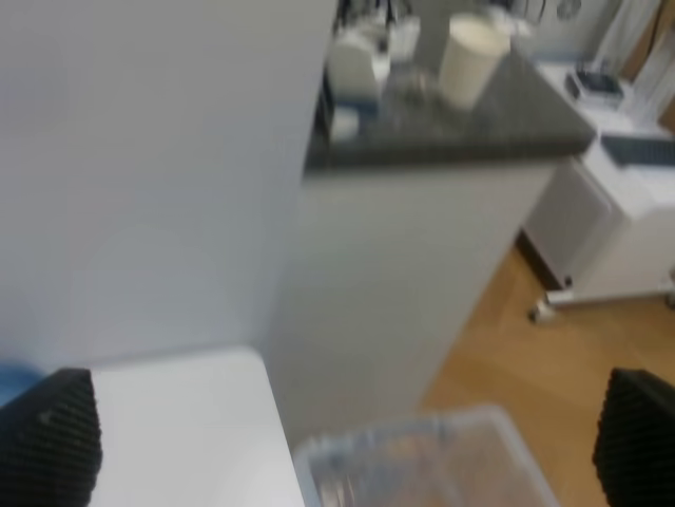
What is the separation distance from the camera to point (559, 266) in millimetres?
2186

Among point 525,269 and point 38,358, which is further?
point 525,269

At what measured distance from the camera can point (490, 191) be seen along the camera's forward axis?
830mm

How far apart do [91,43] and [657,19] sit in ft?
7.33

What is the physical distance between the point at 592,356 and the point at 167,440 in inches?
68.55

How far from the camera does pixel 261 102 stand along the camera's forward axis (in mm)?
534

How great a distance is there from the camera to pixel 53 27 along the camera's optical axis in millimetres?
441

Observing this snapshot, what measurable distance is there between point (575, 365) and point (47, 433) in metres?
2.15

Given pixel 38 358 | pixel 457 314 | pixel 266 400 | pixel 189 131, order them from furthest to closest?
pixel 457 314
pixel 266 400
pixel 38 358
pixel 189 131

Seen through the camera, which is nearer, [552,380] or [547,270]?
[552,380]

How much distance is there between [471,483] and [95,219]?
2.045ft

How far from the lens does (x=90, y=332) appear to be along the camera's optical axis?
68.9cm

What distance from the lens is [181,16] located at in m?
0.46

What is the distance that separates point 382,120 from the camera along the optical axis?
71.0 centimetres

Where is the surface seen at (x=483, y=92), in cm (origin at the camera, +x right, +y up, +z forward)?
(18.2, 20.5, 81.9)

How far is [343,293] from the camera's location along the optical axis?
0.88 metres

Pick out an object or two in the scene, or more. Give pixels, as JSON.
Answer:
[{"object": "clear bin", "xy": [422, 459]}]

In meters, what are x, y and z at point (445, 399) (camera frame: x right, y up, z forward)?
(0.302, -0.417, 1.844)
